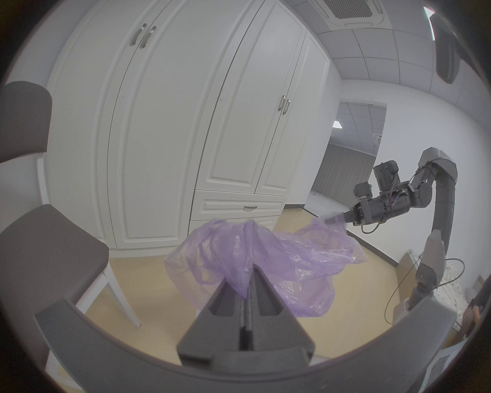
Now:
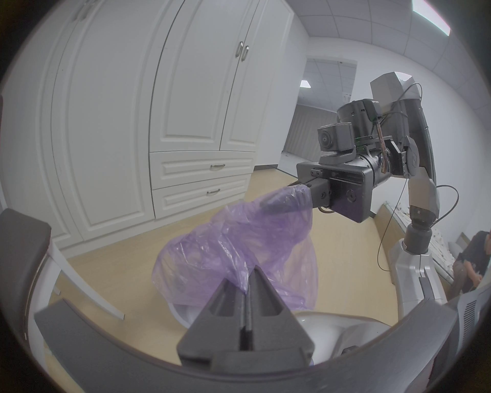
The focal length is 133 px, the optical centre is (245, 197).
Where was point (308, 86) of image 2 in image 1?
[340, 127]
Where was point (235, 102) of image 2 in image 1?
[274, 152]
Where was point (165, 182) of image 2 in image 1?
[202, 216]
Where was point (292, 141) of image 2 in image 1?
[321, 180]
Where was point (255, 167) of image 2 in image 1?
[283, 206]
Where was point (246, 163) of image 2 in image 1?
[276, 206]
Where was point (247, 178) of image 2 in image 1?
[275, 219]
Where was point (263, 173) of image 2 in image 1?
[290, 212]
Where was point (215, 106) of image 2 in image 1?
[256, 155]
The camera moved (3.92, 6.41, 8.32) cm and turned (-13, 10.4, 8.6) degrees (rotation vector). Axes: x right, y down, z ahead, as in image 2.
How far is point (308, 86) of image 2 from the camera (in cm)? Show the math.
In image 1: (340, 127)
Lens distortion: too large to triangulate
Estimated depth ≈ 363.2 cm
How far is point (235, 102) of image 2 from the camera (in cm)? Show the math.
In image 1: (274, 152)
Lens distortion: too large to triangulate
Estimated depth ≈ 67.1 cm
